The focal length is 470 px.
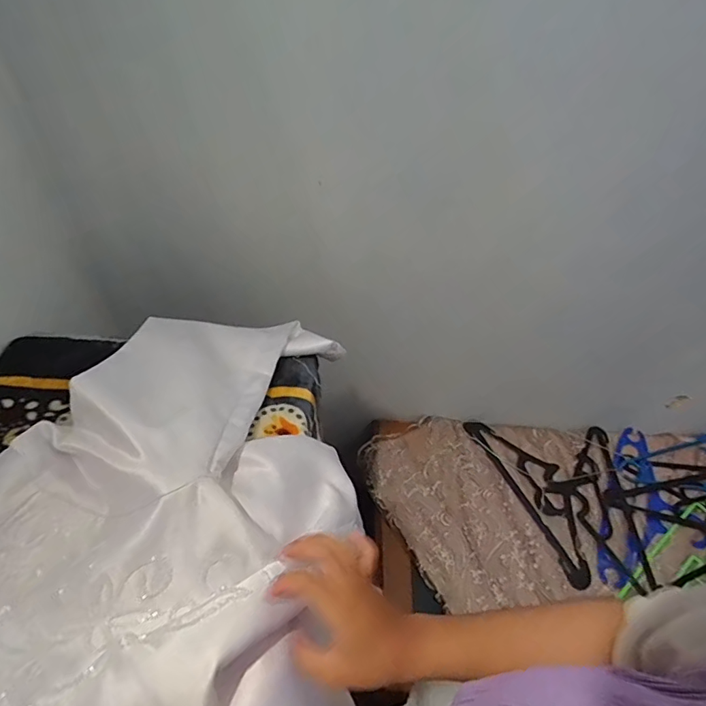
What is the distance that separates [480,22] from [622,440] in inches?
42.69

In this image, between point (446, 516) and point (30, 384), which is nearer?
point (30, 384)

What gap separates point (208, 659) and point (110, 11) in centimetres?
71.8

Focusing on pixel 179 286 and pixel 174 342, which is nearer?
pixel 174 342

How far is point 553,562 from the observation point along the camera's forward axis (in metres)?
0.95

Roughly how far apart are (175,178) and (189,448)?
466 mm

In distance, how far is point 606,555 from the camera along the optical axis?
96.6 cm

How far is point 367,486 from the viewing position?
1021 millimetres

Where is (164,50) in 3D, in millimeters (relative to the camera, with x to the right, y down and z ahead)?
(-248, -398, 615)

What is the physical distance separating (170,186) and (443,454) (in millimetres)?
782

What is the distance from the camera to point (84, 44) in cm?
59.8

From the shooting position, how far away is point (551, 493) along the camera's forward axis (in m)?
1.05

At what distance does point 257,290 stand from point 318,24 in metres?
0.42

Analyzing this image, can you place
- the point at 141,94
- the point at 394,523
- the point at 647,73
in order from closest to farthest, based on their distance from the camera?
the point at 647,73 < the point at 141,94 < the point at 394,523

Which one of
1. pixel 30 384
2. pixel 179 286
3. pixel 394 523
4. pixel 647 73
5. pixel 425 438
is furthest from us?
pixel 425 438

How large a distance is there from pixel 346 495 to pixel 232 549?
0.15 meters

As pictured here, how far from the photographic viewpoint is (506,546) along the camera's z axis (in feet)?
3.13

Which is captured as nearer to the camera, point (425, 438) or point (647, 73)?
point (647, 73)

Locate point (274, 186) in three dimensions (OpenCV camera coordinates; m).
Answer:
(-0.123, -0.261, 0.734)

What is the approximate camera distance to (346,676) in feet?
1.23

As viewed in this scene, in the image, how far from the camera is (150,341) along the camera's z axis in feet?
1.95

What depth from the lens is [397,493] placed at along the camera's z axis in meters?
1.01

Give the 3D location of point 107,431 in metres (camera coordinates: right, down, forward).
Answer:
(-0.245, 0.079, 0.473)
